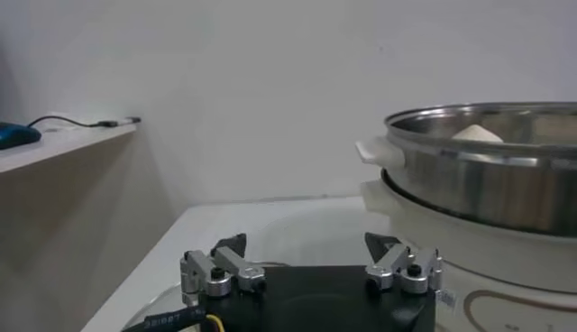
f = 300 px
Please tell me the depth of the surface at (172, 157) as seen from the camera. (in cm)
Roughly 68.8 cm.
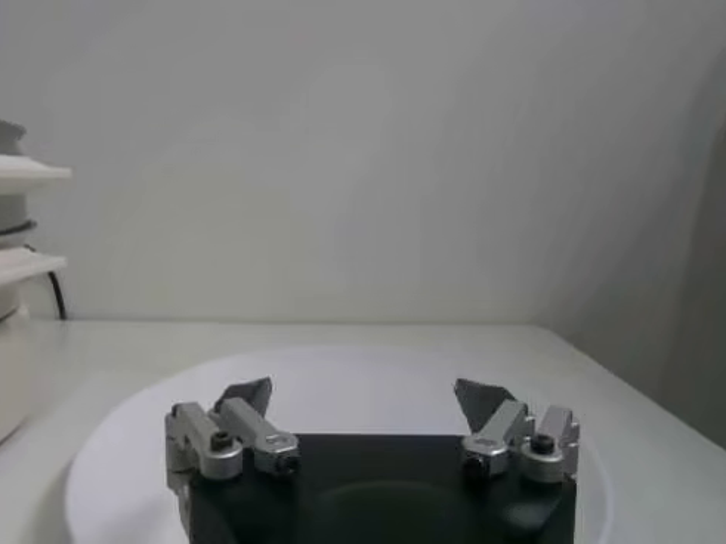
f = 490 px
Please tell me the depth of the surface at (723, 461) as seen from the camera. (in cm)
Roughly 34.5 cm.
